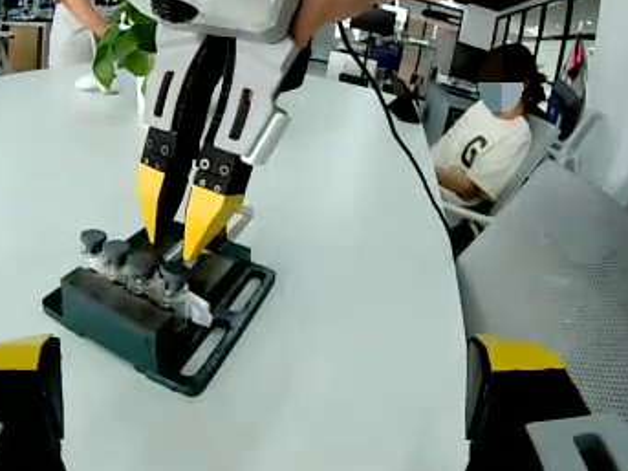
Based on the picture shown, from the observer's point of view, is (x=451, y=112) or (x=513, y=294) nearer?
(x=513, y=294)

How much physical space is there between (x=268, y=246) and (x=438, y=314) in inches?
7.13

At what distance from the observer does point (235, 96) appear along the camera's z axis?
18.7 cm

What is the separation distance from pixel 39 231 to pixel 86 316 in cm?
15.7

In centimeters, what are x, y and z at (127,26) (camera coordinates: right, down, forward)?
(-33.2, -37.3, 56.4)

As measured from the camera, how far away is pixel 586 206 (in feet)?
0.981

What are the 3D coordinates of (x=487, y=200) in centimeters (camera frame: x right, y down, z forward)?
(55.1, -9.1, 113.1)

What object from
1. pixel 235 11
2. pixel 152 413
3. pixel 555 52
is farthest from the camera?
pixel 555 52

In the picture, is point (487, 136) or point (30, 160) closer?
point (30, 160)

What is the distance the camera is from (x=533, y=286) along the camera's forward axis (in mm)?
318

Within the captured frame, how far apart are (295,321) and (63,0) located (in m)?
1.448

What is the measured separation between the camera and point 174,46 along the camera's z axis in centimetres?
19.1

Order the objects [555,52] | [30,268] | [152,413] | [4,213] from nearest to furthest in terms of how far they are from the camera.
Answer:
[152,413] → [30,268] → [4,213] → [555,52]

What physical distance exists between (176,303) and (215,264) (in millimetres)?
76

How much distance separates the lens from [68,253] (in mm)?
291

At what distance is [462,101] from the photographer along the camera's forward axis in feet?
8.270

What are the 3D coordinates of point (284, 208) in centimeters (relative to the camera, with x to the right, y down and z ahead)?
(-3.6, -3.4, 47.1)

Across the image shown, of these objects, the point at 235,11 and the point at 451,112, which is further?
the point at 451,112

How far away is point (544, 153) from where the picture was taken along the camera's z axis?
40.39 inches

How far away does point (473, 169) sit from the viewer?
113.3 centimetres

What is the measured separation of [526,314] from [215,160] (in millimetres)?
295

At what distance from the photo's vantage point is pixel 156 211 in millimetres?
212

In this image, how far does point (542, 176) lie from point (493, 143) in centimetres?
84.3
